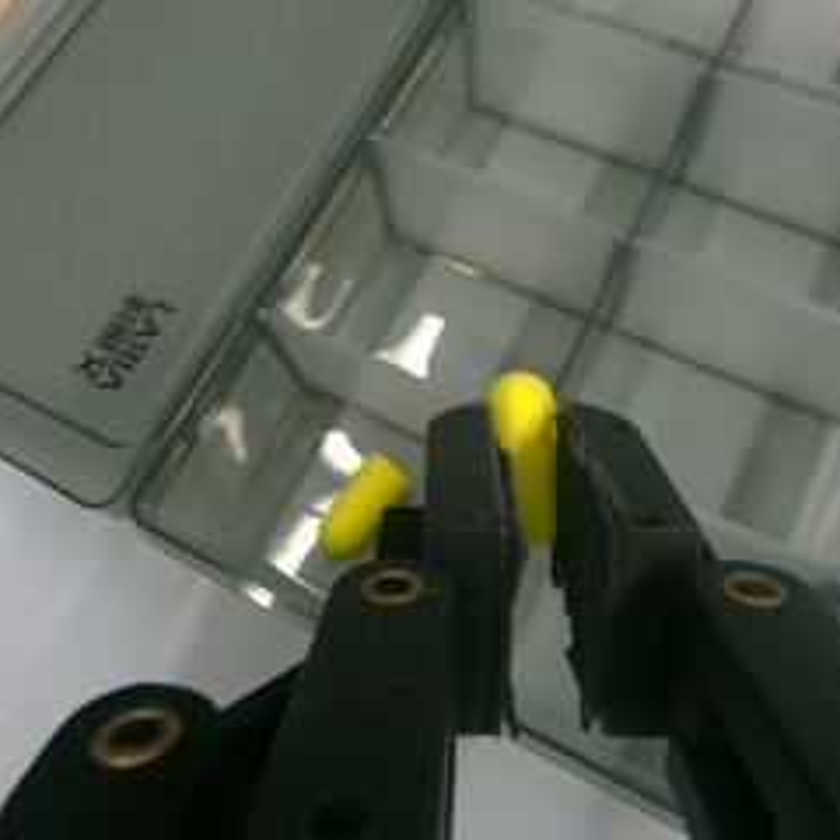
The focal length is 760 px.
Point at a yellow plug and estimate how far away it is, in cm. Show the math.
Pixel: (523, 442)
Edge pixels: (514, 374), (555, 537)
Span in the image = sqrt((555 - 514)^2 + (537 - 374)^2) = 168 px
Real span ≈ 2.1 cm
Depth = focal length * real span / span in the image = 760 * 2.1 / 168 = 9.5 cm
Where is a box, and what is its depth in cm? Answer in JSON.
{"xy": [771, 229], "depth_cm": 20.4}
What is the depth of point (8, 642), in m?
0.182
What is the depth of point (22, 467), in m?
0.183
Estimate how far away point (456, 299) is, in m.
0.202
